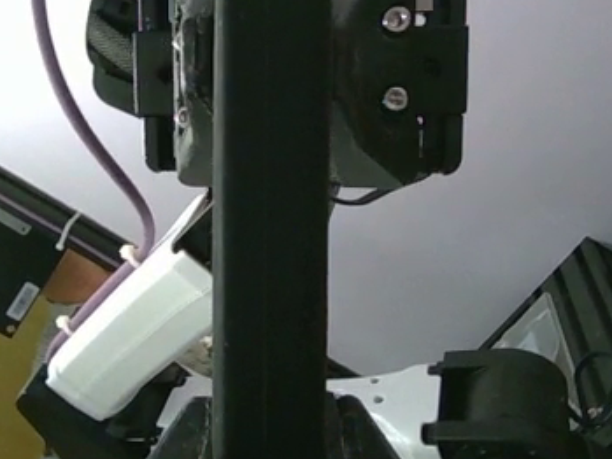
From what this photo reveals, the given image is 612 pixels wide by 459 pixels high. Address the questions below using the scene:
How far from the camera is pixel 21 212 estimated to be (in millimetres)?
748

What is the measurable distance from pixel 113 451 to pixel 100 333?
0.10 meters

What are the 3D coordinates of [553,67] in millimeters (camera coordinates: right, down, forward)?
(219, -145, 613)

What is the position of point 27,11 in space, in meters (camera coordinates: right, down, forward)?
(-0.275, -0.216, 0.646)

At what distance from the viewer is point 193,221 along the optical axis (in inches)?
13.41

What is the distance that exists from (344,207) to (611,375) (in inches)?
11.52

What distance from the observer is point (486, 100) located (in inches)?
25.04

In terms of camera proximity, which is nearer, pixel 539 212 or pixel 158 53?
pixel 158 53

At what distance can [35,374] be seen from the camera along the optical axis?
0.45 metres

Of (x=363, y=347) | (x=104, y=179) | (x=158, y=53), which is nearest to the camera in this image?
(x=158, y=53)

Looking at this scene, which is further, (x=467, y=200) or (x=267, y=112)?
(x=467, y=200)

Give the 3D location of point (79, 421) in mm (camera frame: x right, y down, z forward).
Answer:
(-151, 128, 453)

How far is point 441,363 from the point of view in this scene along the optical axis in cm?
43.0

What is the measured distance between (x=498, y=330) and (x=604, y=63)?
0.30 m

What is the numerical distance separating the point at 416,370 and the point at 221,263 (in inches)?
14.96

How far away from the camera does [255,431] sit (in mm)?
73

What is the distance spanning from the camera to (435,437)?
1.268 ft

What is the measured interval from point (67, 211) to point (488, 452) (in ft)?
1.80

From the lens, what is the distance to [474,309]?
756mm

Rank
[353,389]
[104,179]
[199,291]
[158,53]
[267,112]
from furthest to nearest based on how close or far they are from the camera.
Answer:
[104,179] → [353,389] → [199,291] → [158,53] → [267,112]

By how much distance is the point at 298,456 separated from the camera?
0.07 metres

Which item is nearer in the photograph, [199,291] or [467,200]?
[199,291]
